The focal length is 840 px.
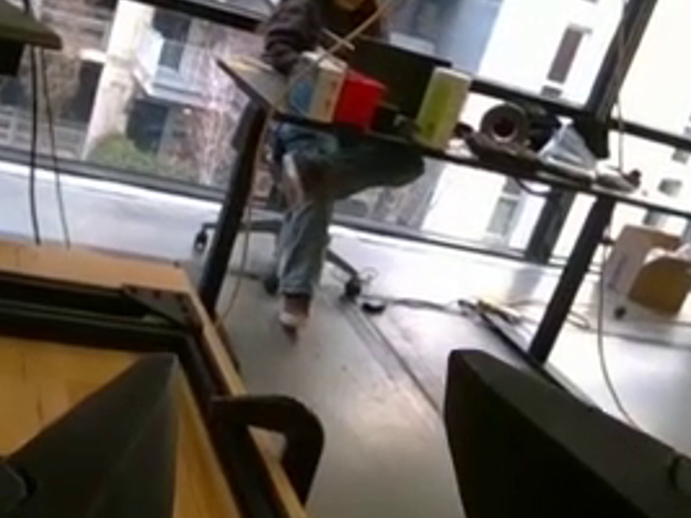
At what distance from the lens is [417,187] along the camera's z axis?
412.6 cm

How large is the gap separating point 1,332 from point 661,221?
15.339ft

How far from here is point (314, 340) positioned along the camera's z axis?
9.635 ft

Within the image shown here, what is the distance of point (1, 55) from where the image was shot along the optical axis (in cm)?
96.4

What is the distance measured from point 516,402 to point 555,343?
3585 mm

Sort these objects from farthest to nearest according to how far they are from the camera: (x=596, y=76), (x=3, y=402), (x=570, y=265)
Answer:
(x=596, y=76)
(x=570, y=265)
(x=3, y=402)

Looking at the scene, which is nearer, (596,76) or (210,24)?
(210,24)

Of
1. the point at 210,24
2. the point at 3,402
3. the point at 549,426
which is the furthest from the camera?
the point at 210,24

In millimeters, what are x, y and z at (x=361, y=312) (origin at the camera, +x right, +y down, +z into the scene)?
(51, 207, 3345)

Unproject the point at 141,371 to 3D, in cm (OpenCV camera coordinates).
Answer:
(-2.4, 1.3, 9.7)

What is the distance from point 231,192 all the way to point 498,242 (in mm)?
2171

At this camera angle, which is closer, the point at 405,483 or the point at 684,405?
the point at 405,483

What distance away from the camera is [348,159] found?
2.732 meters

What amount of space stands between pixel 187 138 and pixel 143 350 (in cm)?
311.1

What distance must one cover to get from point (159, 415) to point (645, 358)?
4.010 meters

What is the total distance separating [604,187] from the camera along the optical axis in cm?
279.8

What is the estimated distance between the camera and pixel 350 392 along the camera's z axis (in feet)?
8.739

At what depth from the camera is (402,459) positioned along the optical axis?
93.80 inches

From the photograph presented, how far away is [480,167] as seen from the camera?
101.12 inches

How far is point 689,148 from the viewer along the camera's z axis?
4711 millimetres

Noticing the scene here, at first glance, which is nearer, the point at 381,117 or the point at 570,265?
the point at 381,117

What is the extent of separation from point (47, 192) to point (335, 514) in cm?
191.5

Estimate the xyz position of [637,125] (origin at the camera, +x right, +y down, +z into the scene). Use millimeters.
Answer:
(1504, -698, 4543)
